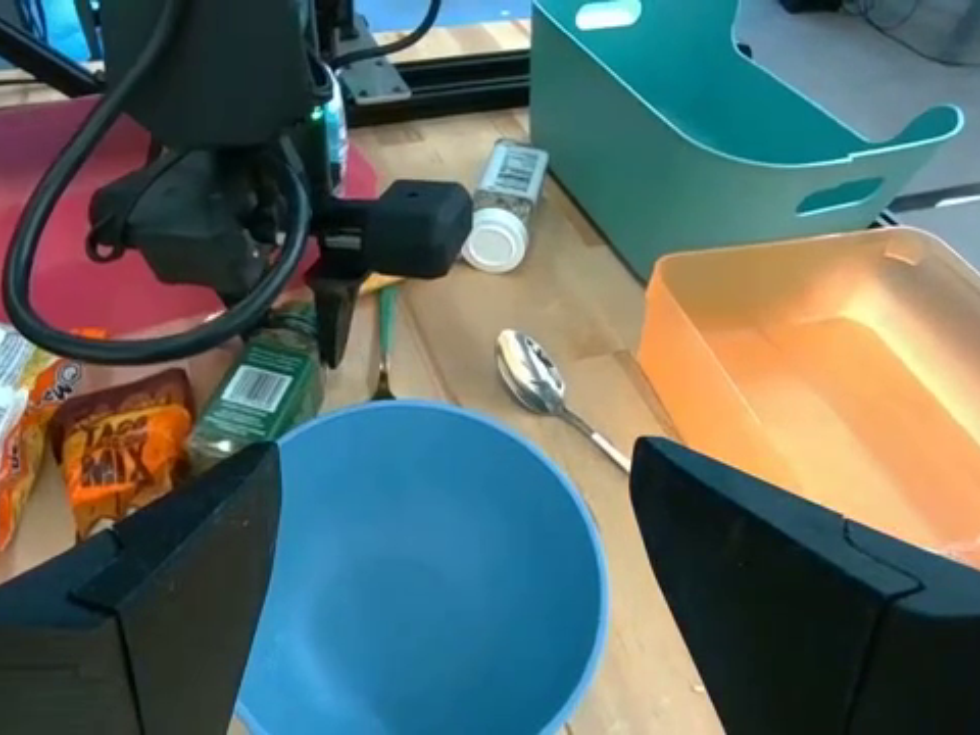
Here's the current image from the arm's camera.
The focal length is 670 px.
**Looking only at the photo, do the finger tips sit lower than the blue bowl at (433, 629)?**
no

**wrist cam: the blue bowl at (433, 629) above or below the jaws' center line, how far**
down: 15.6 cm

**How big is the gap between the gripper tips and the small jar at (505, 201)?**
~36.8 cm

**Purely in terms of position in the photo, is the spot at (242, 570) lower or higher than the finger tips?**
lower

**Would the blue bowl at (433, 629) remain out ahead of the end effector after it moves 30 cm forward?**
no

